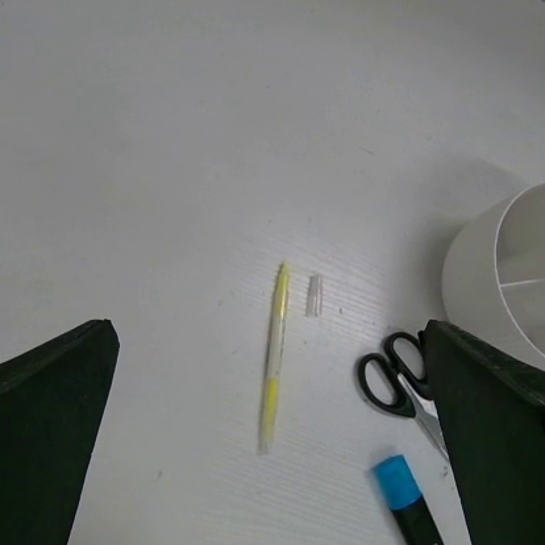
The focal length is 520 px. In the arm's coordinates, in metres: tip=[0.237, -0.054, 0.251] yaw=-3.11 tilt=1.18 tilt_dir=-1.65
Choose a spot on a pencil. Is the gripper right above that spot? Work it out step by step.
Pencil: at (275, 358)
Where the gripper would land: (194, 386)
Offset right in the picture ~ 0.060 m
Offset up in the picture ~ 0.021 m
Picture right, in the arm's axes = (cos(yaw), sin(yaw)) = (cos(-3.11), sin(-3.11)) = (-1.000, -0.032)
Picture up, in the arm's axes = (-sin(yaw), cos(yaw)) = (0.032, -1.000)
Move = offset right * picture right + offset up * picture up = 0.060 * (-1.000, -0.032) + 0.021 * (0.032, -1.000) = (-0.059, -0.023) m
Target = tip + move = (0.237, -0.054) + (-0.059, -0.023) = (0.178, -0.077) m
Distance to move = sqrt((-0.059)**2 + (-0.023)**2) = 0.063 m
Lined up (within 0.02 m)? 0.063 >= 0.02, so no
